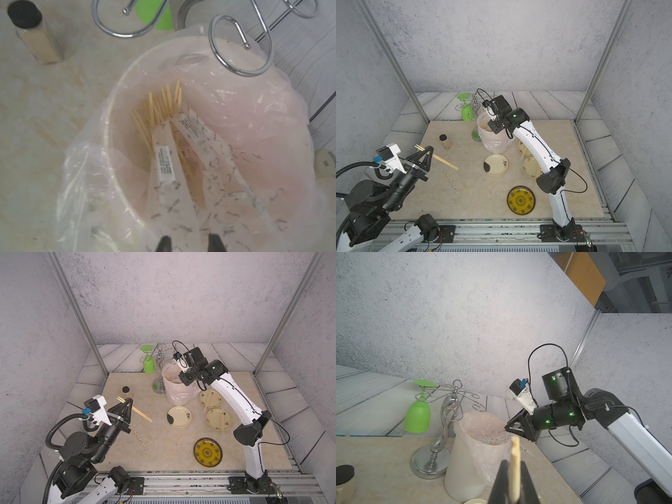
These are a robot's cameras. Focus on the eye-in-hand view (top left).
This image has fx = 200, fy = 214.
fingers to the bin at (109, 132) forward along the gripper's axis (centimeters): 7.6
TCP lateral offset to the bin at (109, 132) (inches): 2.6 to the left
